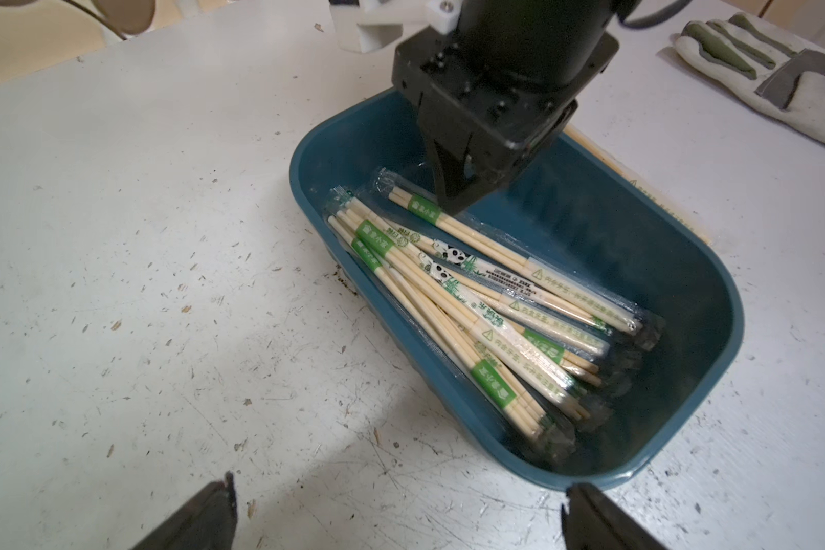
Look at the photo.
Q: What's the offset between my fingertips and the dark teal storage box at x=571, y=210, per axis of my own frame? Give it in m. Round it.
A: right by 0.12m, up by 0.03m and forward by 0.19m
